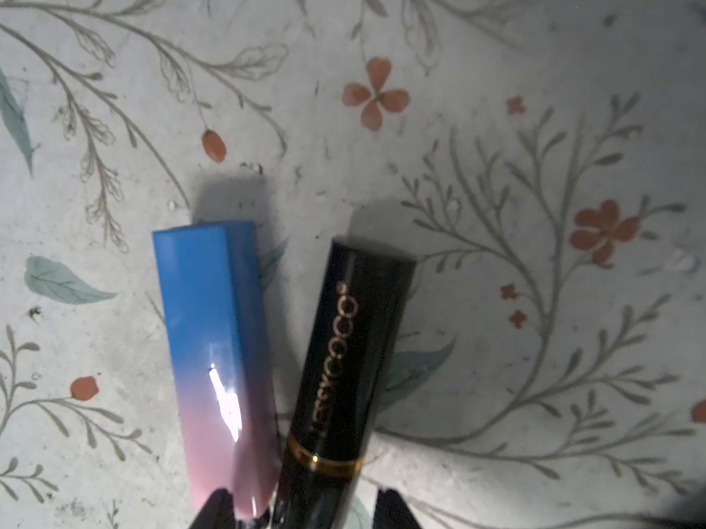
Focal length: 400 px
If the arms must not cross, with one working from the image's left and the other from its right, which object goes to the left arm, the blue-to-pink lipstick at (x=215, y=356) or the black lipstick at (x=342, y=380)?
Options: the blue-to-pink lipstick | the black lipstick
the blue-to-pink lipstick
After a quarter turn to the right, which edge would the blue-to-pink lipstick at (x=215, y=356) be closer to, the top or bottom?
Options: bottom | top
top
